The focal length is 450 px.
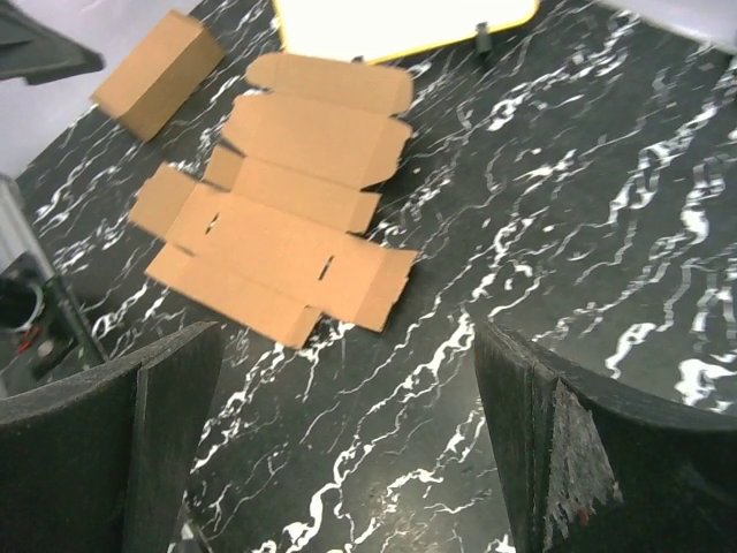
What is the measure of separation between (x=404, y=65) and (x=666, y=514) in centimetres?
58.6

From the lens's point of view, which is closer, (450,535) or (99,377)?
(99,377)

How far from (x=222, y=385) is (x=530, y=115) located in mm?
438

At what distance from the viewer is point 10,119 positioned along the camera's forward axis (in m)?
0.699

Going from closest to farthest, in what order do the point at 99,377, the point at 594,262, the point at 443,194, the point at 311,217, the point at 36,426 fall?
the point at 36,426 < the point at 99,377 < the point at 594,262 < the point at 443,194 < the point at 311,217

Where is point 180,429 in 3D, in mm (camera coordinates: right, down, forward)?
(-48, 38, 115)

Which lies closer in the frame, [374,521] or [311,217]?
[374,521]

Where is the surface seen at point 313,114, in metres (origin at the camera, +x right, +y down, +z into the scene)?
(-0.066, -0.198, 0.539)

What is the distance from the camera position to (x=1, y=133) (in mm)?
705

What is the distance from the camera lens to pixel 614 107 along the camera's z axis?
0.460 m

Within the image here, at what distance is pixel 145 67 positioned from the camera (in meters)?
0.640

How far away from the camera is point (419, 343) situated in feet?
1.418

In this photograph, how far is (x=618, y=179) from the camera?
0.432m

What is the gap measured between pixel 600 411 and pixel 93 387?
9.3cm

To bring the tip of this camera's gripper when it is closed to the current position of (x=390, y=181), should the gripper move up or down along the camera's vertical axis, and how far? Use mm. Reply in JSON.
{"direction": "up", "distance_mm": 128}

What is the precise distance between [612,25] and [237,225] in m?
0.482

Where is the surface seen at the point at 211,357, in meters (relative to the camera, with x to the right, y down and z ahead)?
(-0.049, 0.024, 0.139)

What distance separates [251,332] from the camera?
492 mm

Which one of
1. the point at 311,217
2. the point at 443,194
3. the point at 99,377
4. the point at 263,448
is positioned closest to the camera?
the point at 99,377

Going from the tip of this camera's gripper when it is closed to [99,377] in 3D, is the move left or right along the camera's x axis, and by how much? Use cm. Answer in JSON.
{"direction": "left", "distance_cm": 4.8}

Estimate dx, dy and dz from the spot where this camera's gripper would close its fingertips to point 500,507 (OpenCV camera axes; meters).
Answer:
(0.114, 0.167, 0.215)

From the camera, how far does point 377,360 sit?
43.9 centimetres

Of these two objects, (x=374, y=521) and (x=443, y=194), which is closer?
(x=374, y=521)

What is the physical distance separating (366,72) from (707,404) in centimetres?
45.5

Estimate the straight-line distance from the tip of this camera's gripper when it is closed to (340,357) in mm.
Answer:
308

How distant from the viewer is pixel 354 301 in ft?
1.535

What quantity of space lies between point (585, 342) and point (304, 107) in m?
0.405
